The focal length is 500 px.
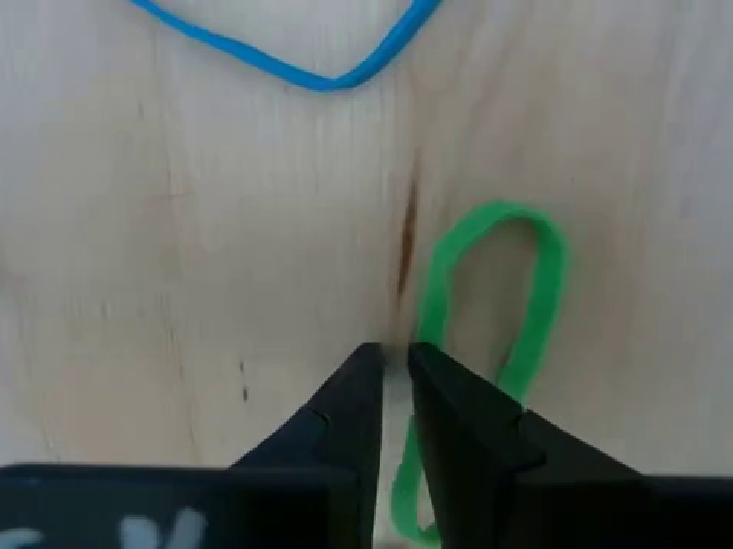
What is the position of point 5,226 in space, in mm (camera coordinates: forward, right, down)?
(109, -84, -11)

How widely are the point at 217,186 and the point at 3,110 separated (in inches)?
2.01

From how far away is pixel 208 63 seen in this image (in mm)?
96

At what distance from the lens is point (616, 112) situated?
91 mm

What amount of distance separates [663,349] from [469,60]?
0.068m

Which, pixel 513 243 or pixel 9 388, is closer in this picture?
pixel 513 243

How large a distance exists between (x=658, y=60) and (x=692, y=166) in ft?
0.065

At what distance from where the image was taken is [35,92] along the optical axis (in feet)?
0.331

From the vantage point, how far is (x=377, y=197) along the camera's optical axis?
9.9 centimetres

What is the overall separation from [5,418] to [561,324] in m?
0.139

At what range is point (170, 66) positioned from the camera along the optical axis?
9.7 centimetres

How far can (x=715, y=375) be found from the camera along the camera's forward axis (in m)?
0.101

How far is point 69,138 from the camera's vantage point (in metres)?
0.103

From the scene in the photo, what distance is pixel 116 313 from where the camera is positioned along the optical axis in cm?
11.2

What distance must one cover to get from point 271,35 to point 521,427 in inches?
3.21

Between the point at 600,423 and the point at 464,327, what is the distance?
0.116 ft

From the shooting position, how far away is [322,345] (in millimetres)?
109

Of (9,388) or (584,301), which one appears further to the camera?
(9,388)

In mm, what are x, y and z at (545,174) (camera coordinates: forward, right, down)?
(95, 34, -19)

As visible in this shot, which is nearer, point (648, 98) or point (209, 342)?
point (648, 98)

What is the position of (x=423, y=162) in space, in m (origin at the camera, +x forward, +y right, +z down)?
(0.097, 0.011, -0.022)
